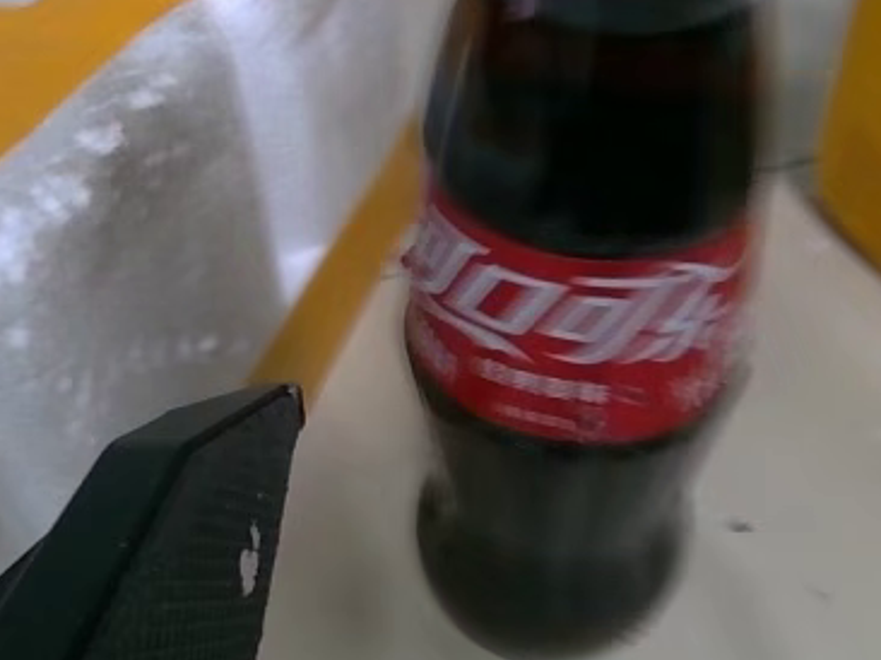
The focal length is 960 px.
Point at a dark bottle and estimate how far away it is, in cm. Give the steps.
Location: (578, 256)
Opposite edges: (422, 223), (749, 244)
Apparent span = sqrt((749 - 422)^2 + (244 - 223)^2) = 328 px
Physical span: about 4.9 cm
Depth = focal length * physical span / apparent span = 960 * 4.9 / 328 = 14.3 cm
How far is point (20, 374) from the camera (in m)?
0.140
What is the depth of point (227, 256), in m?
0.191
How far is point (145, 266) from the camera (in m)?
0.165
